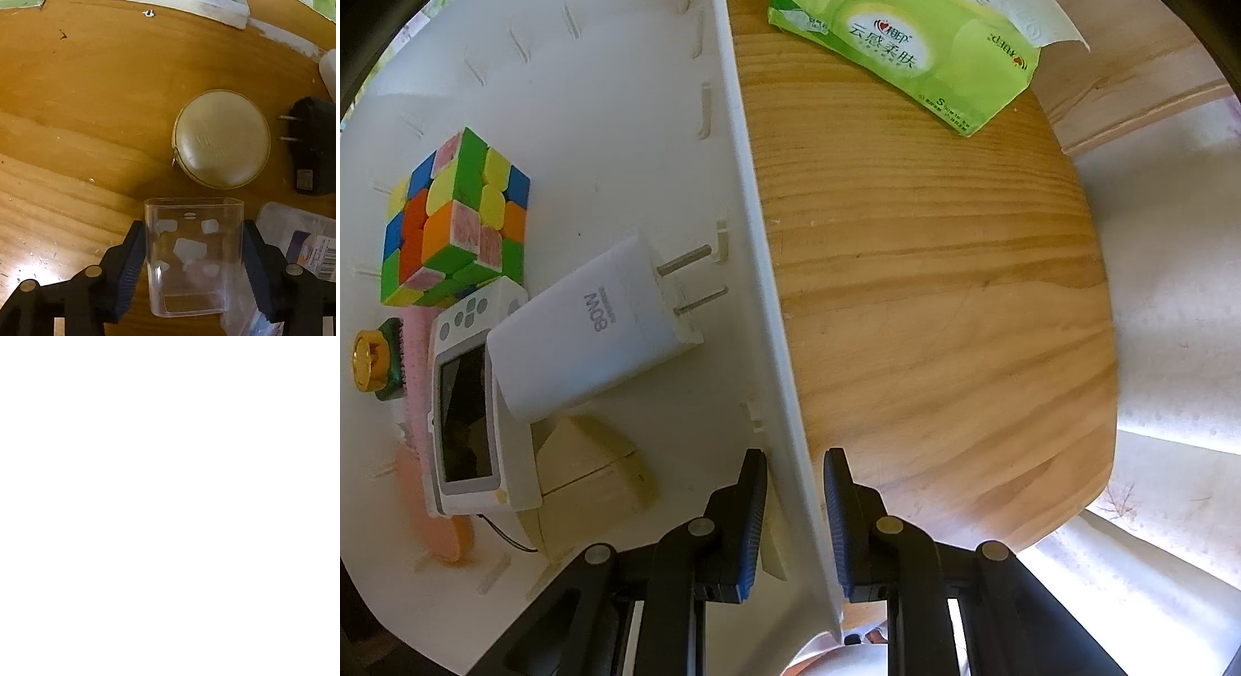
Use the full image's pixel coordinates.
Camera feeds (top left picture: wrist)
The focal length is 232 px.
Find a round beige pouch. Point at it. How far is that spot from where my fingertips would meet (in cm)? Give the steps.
Where the fingertips would meet: pixel (190, 228), depth ≈ 13.1 cm
Round beige pouch: pixel (222, 138), depth ≈ 11.6 cm
Forward = object depth − fingertip depth = 11.6 − 13.1 = -1.5 cm
Right of the fingertips ≈ 1.6 cm
Down from the fingertips ≈ -4.9 cm
Straight-line distance = √(forward² + right² + down²) = √((-1.5)² + 1.6² + (-4.9)²) = 5.4 cm
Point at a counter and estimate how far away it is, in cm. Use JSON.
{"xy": [41, 111], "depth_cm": 11.5}
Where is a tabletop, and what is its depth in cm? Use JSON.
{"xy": [41, 141], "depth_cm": 11.5}
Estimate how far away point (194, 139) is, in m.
0.115
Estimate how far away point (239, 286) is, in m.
0.107
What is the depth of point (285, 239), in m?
0.103
